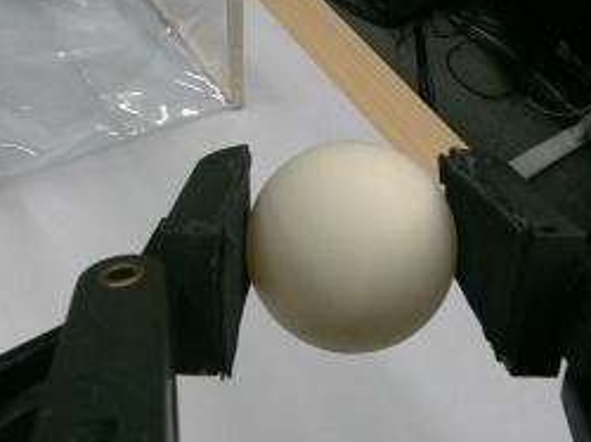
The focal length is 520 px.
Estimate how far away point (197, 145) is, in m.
0.37
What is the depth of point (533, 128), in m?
1.57
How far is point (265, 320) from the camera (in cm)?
30.5
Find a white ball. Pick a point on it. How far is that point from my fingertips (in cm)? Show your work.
Where the fingertips would meet: at (347, 187), depth: about 11.2 cm
White ball: at (351, 223), depth: about 8.2 cm
Forward = object depth - fingertip depth = 8.2 - 11.2 = -3.0 cm
Right of the fingertips: about -0.2 cm
Down from the fingertips: about 0.4 cm
Total distance = sqrt(forward^2 + right^2 + down^2) = sqrt((-3.0)^2 + (-0.2)^2 + 0.4^2) = 3.0 cm
